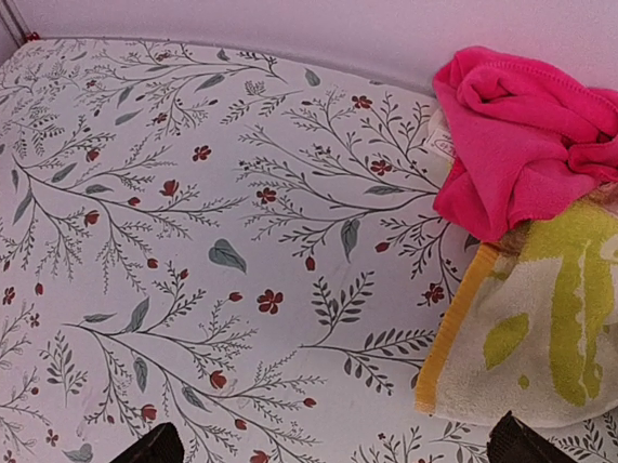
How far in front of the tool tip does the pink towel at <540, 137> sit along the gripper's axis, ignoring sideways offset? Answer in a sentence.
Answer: The along-axis distance from the fingertips to the pink towel works out to 6.7 in.
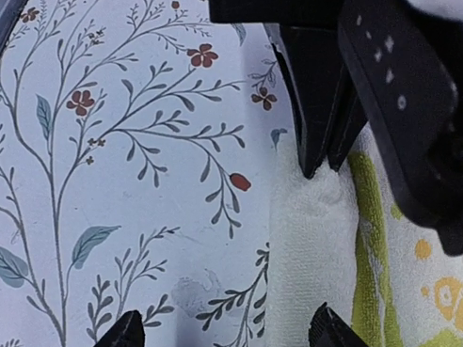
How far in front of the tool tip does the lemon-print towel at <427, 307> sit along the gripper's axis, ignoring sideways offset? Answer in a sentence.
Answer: The along-axis distance from the fingertips to the lemon-print towel at <427, 307> works out to 1.1 in.
